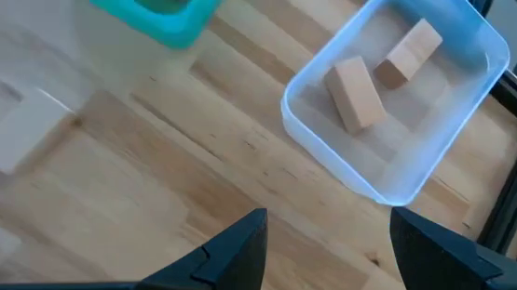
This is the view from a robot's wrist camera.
Please compare the tan block seen at x=348, y=82 and the teal bin and say which is nearer to the camera.
A: the teal bin
B: the tan block
A

Roughly how long would you say the tan block seen at x=348, y=82 is?
A: 3.8 cm
B: 2.3 cm
C: 6.1 cm
C

The tan block seen at x=348, y=82 — how wide is it in reality?
A: 7.1 cm
B: 13.4 cm
C: 25.5 cm
D: 3.7 cm
D

